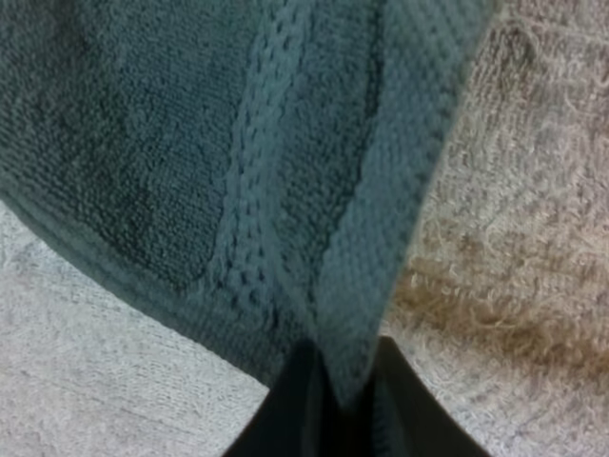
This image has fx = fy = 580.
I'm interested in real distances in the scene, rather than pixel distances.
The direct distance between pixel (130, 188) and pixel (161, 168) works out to 0.9 centimeters.
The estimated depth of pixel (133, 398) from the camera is 20.3 centimeters.
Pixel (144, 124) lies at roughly 14.1 centimeters from the camera.
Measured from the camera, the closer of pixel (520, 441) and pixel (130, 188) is pixel (130, 188).
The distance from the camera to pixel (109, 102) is 14.2 centimeters.
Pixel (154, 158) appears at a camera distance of 14.0 centimeters.
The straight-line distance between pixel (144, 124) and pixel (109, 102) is 1.0 centimeters.
